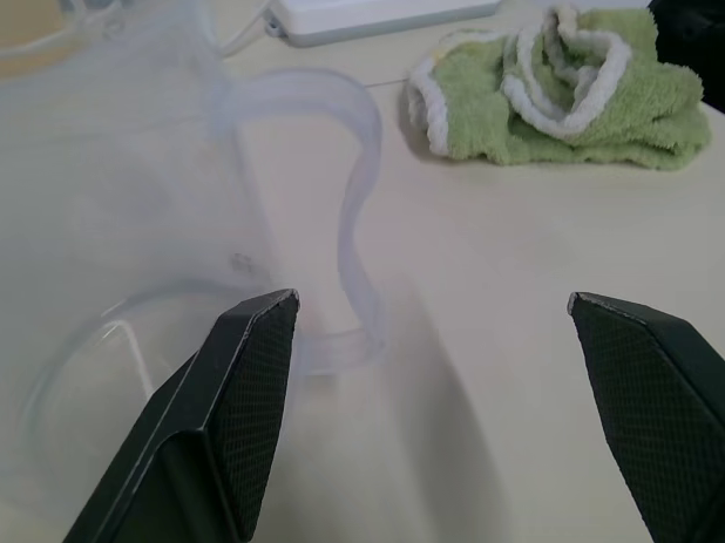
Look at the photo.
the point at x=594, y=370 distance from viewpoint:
3.5 inches.
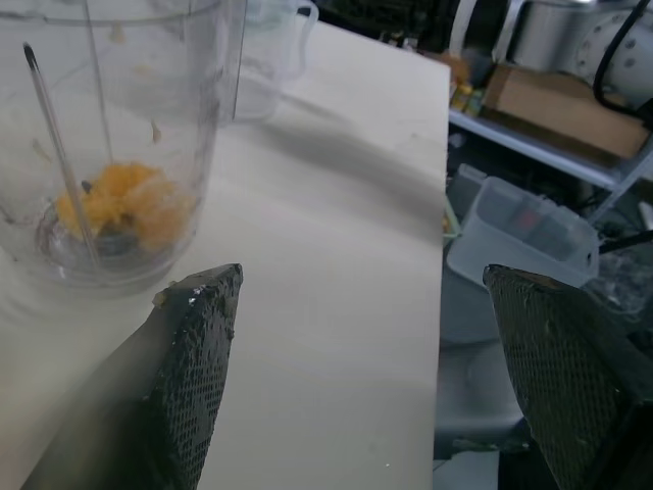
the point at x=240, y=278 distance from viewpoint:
4.0 inches.
